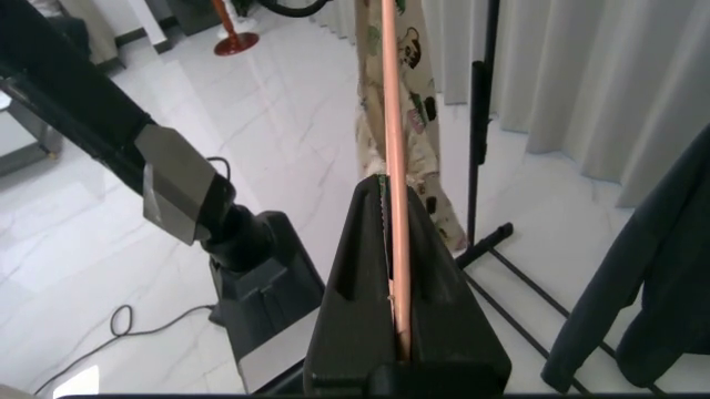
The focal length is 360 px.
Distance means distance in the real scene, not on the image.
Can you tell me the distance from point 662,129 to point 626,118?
0.450 ft

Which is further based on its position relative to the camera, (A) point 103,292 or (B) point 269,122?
(B) point 269,122

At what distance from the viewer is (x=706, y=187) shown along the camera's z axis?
1.339 ft

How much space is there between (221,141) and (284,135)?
1.336 ft

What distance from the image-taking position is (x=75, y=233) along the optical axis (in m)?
1.827

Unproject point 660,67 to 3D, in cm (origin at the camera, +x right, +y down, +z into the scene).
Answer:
(91.3, -39.6, 104.1)

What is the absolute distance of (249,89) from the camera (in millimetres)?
2530

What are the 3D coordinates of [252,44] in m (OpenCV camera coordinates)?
(-0.868, -1.343, 3.064)

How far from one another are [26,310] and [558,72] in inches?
95.72

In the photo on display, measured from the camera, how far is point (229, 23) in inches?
119.71

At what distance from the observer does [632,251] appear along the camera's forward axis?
0.504 metres

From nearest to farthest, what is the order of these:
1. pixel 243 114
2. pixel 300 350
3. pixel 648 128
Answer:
pixel 300 350 < pixel 648 128 < pixel 243 114

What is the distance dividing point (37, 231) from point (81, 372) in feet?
3.647

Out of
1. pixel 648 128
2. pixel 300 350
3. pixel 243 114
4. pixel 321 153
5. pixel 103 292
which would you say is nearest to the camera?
pixel 300 350

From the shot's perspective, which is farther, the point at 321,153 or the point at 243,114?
the point at 243,114

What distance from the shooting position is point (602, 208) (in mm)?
1322

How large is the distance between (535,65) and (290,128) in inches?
51.04

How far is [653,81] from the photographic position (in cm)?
107.4

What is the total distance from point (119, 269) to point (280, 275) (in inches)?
55.55

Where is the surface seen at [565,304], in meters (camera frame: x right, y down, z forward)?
(0.673, 0.330, 1.120)

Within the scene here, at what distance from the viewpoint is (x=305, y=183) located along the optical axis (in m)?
1.742

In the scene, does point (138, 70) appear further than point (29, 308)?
Yes

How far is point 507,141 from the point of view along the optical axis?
1.663 m
